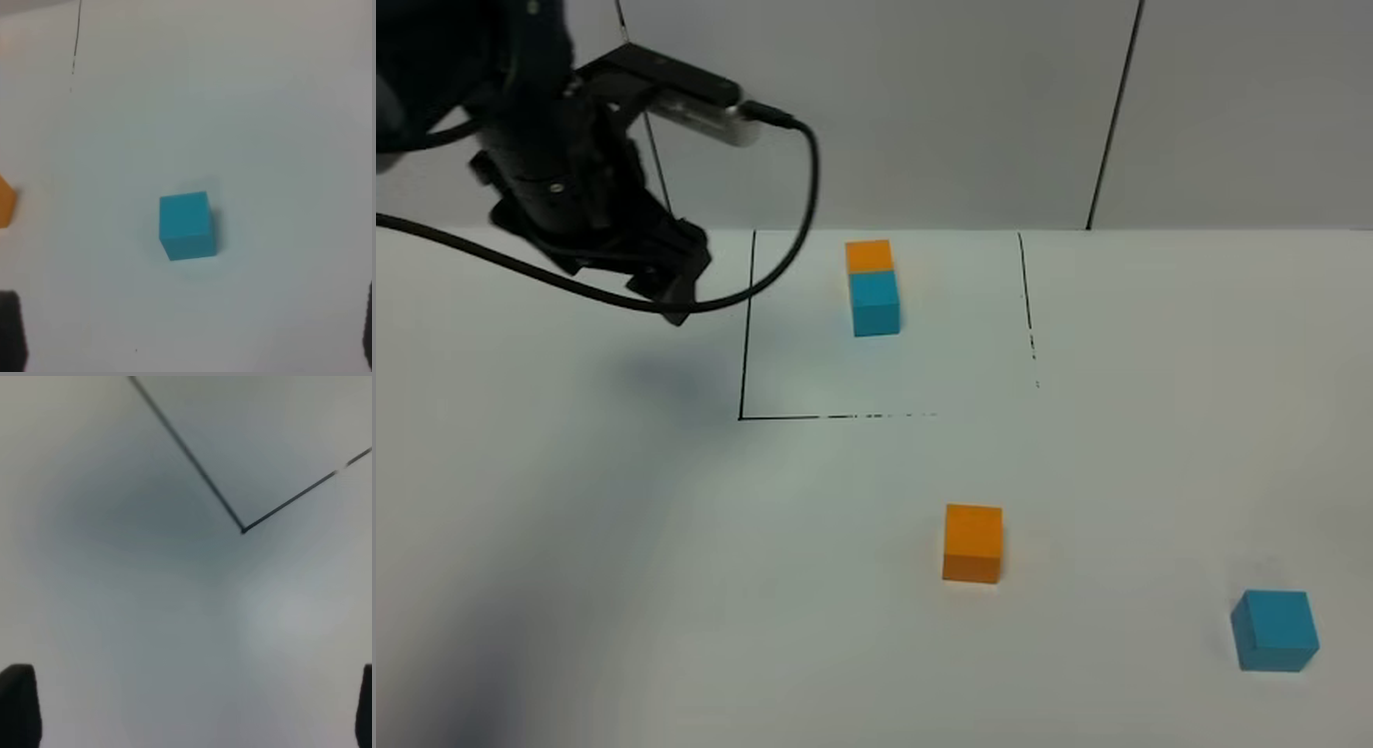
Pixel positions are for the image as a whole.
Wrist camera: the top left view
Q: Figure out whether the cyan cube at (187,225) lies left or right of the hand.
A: right
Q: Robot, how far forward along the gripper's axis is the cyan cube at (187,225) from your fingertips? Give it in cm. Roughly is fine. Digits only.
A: 23
